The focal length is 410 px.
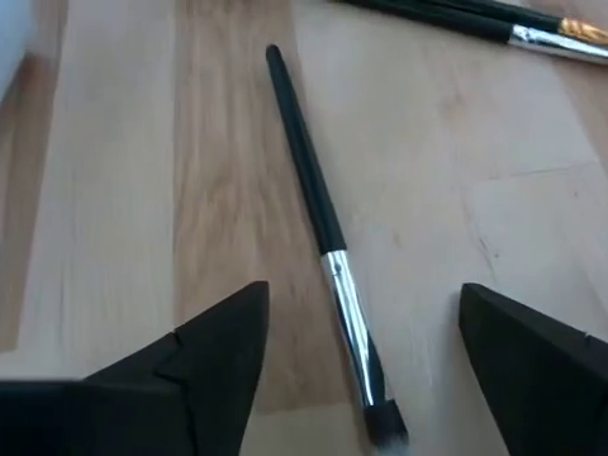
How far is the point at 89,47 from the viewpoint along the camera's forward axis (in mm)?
162

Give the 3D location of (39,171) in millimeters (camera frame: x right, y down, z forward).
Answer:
(-85, -18, 137)

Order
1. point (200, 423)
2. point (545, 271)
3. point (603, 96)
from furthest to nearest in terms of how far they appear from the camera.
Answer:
point (603, 96) → point (545, 271) → point (200, 423)

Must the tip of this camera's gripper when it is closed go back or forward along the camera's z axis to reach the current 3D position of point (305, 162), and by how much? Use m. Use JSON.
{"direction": "forward", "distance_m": 0.020}

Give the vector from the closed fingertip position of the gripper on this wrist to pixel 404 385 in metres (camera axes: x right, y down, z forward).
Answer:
(0.010, 0.023, 0.000)

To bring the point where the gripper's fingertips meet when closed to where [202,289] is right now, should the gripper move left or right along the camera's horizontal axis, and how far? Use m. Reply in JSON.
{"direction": "left", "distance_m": 0.045}

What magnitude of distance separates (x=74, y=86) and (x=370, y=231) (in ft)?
0.39

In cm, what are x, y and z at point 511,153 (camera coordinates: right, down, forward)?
(6.7, -2.4, 13.0)

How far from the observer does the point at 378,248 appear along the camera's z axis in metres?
0.12

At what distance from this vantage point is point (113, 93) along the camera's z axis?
15.2 cm

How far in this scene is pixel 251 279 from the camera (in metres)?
0.12

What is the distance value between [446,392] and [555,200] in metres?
0.07

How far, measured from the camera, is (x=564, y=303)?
10.8 cm

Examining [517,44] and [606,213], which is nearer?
[606,213]

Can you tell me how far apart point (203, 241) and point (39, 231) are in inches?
2.01

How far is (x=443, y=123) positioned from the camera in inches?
5.44

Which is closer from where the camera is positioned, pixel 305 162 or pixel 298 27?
pixel 305 162

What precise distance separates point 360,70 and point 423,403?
114 millimetres

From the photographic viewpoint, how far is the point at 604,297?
107mm

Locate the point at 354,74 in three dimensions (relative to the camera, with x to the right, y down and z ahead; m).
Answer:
(0.019, -0.057, 0.150)

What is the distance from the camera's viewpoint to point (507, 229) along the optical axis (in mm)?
119

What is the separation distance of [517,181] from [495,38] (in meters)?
0.06

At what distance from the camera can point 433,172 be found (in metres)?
0.13

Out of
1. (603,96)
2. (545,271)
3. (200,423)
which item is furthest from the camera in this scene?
(603,96)

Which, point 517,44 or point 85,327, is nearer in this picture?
point 85,327

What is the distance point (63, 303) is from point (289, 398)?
0.229 ft

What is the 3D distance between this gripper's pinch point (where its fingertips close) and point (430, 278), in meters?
0.02
